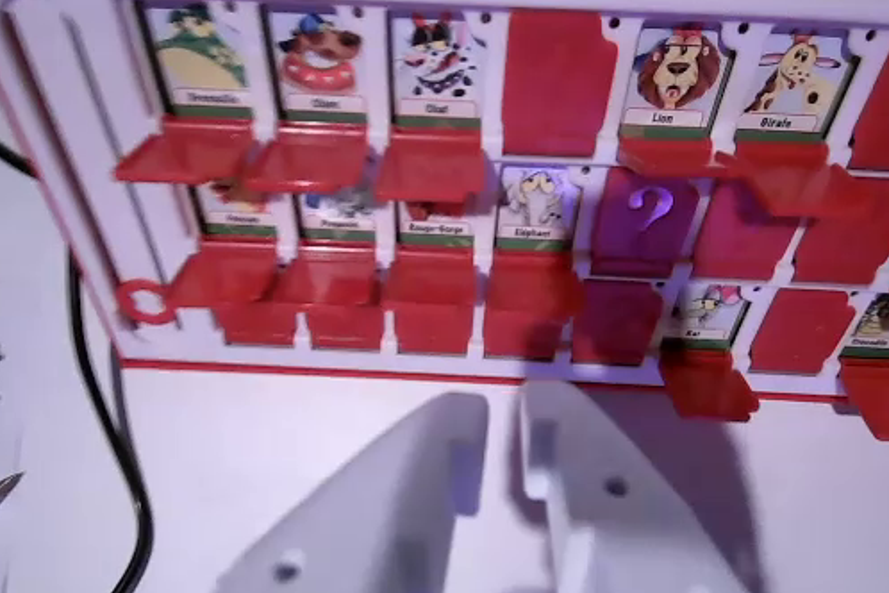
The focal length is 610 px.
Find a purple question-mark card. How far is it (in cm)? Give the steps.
Pixel: (645, 213)
Endpoints: (592, 219), (689, 236)
Apparent size = sqrt((689 - 592)^2 + (236 - 219)^2) = 98 px
True size: about 3.0 cm
Distance from the camera = focal length * true size / apparent size = 610 * 3.0 / 98 = 18.7 cm
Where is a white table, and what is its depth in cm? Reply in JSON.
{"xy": [284, 438], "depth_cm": 23.9}
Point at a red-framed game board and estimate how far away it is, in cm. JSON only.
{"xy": [52, 136], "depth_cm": 17.4}
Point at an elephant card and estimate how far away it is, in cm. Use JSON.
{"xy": [534, 204], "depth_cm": 19.0}
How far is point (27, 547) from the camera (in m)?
0.236
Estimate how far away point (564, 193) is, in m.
0.186
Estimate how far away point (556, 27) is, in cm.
15.2
